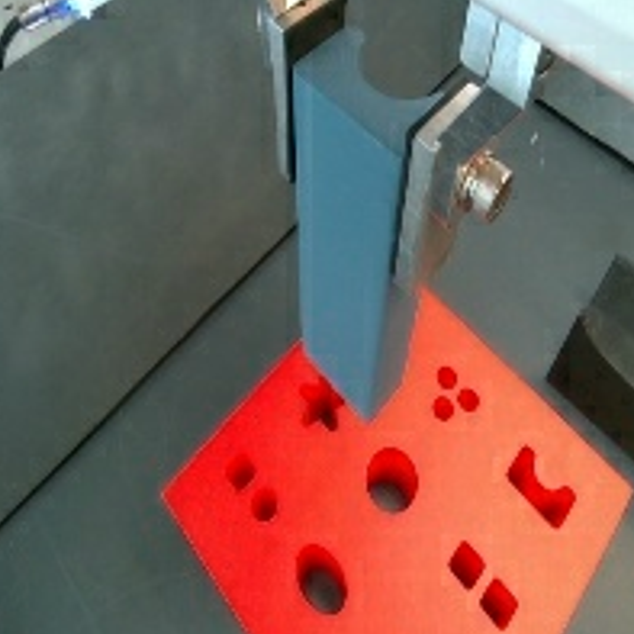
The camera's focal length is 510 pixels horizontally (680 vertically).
The depth of the red board @ (413, 551) is 325 millimetres.
The surface at (625, 574) has a depth from the camera of 359 millimetres.
The estimated distance from the surface at (580, 432) to the red board @ (413, 551) is 180 millimetres.
The camera depth at the surface at (20, 307) is 364 millimetres.
